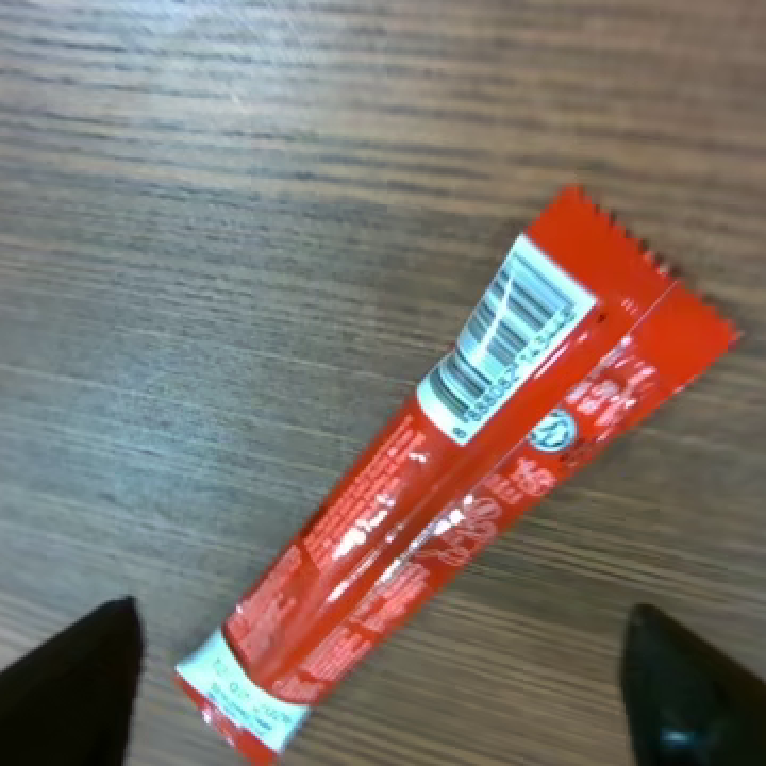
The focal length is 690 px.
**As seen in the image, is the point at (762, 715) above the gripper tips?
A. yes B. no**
B.

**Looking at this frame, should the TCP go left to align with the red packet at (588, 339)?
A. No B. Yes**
A.

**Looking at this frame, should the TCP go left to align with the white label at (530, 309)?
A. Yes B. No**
B.

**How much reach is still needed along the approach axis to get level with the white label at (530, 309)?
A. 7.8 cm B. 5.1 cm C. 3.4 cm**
C.

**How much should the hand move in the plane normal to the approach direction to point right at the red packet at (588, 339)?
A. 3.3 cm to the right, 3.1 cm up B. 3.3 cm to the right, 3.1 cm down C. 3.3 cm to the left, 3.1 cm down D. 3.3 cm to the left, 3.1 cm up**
A.

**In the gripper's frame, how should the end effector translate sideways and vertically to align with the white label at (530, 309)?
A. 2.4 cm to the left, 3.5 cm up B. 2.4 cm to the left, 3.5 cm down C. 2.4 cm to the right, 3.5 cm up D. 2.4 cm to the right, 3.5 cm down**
C.

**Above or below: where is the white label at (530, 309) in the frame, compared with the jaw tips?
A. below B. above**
B.

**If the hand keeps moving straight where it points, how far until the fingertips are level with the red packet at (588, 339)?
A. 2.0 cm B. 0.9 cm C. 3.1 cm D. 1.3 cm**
C.

